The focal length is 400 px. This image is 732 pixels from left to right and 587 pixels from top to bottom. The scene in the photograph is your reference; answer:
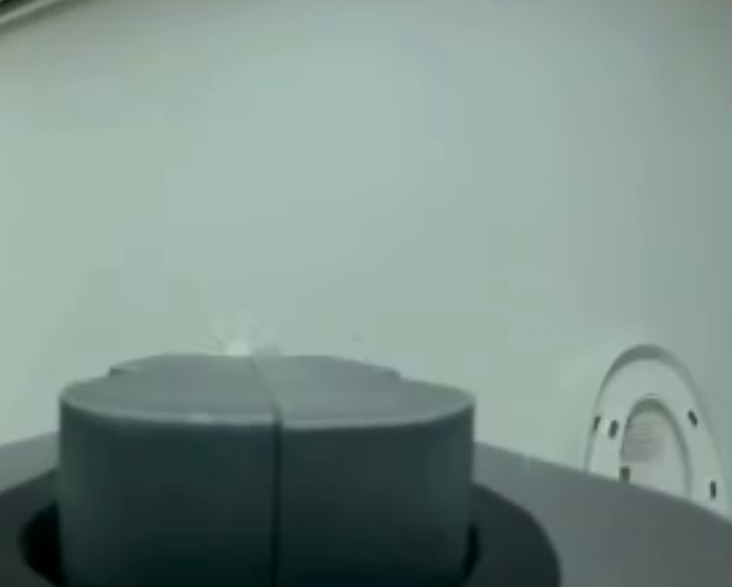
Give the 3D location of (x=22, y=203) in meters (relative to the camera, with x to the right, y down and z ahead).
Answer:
(-1.293, -0.304, 1.160)

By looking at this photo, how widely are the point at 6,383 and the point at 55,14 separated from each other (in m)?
1.627

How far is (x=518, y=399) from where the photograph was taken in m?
1.060

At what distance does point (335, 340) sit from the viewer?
1.087m

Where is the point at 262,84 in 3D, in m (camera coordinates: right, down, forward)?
(-0.301, -0.644, 1.115)

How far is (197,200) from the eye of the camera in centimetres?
111.7

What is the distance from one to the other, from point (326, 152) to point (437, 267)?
0.440 meters

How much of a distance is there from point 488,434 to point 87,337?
3.995ft

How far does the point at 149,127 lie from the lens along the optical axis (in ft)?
3.716

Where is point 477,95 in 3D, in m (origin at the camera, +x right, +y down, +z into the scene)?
(0.337, -0.542, 1.081)

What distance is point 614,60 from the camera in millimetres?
1061

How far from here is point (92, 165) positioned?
1.143 metres

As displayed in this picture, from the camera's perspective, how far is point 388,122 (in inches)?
42.97

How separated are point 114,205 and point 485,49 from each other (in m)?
1.276

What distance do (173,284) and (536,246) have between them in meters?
1.018

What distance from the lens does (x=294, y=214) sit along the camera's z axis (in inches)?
43.37

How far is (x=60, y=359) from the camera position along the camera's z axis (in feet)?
3.705

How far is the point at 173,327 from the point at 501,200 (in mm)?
988
